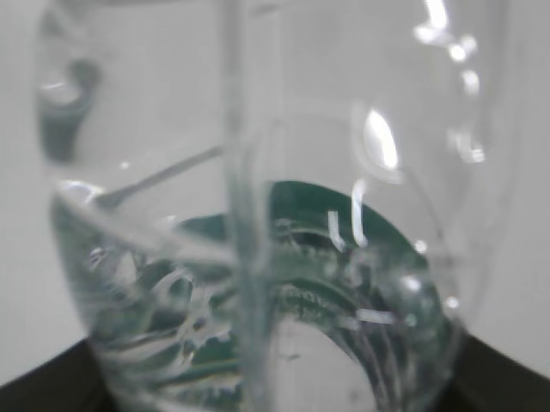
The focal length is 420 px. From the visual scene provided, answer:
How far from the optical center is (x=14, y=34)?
11.91 inches

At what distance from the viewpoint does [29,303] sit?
29.6cm

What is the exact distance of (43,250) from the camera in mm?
320

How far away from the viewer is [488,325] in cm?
30.7

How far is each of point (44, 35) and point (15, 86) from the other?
6.7 centimetres

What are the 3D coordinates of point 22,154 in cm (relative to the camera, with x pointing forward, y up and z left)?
(30.3, 2.5, 18.1)

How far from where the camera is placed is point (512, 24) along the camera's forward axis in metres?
0.326

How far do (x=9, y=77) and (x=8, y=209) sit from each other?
0.091m

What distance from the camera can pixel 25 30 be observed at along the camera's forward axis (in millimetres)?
319

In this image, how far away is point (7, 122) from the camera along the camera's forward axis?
0.944 ft

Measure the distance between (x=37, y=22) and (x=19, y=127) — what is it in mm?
95

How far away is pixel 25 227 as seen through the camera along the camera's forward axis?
29.9 centimetres

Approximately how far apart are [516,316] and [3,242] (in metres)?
0.354

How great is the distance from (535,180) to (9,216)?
0.365 metres

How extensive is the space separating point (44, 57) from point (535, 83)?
0.378 metres

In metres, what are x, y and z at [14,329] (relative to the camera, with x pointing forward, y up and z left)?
(0.277, -0.091, 0.171)

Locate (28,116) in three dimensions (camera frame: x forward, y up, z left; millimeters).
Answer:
(314, 55, 183)

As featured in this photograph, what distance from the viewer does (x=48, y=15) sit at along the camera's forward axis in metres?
0.348
